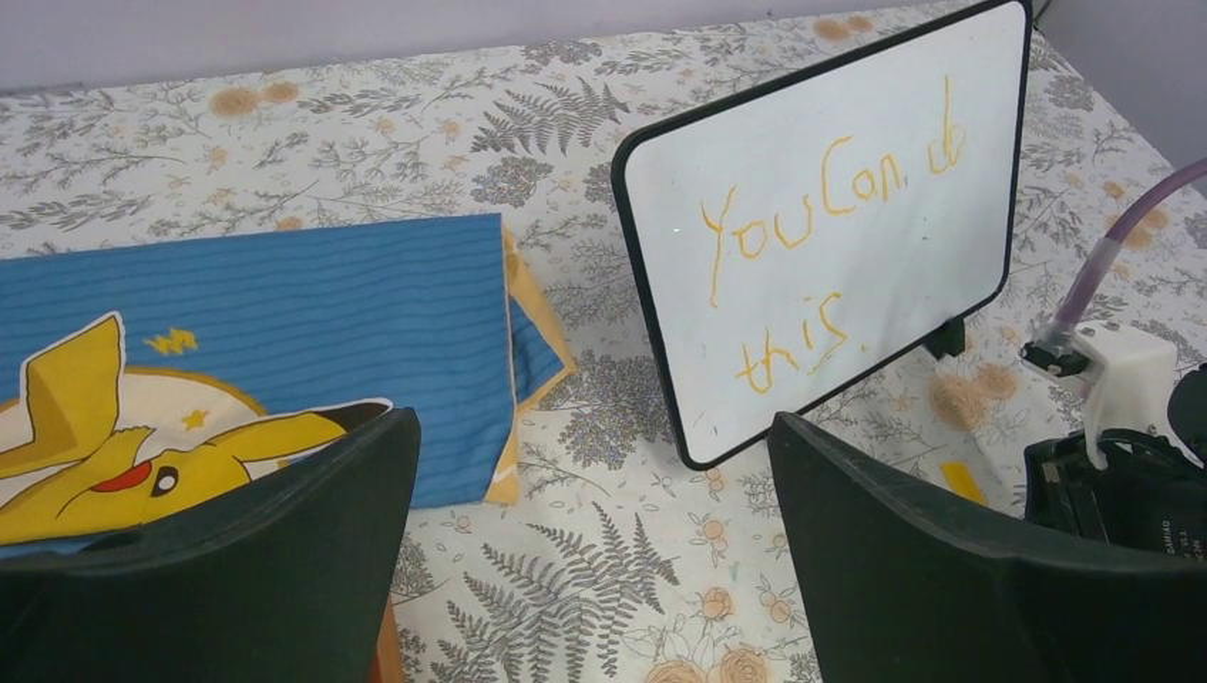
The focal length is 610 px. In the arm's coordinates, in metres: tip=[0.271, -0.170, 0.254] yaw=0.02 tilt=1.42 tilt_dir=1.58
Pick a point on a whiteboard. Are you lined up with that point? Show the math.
Whiteboard: pixel (814, 195)
Spot straight below the gripper: (571, 596)
Error right in the image ≈ 0.126 m
Error up in the image ≈ 0.190 m
Image right, in the arm's axes = (cos(yaw), sin(yaw)) = (cos(0.02), sin(0.02)) = (1.000, 0.020)
Image up, in the arm's axes = (-sin(yaw), cos(yaw)) = (-0.020, 1.000)
Move = error right · image right + error up · image up = 0.126 · (1.000, 0.020) + 0.190 · (-0.020, 1.000) = (0.122, 0.193) m
New position = tip + move = (0.271, -0.170) + (0.122, 0.193) = (0.393, 0.023) m
Distance to move = √(0.122² + 0.193²) = 0.228 m
Lined up (within 0.02 m)? 0.228 ≥ 0.02, so no
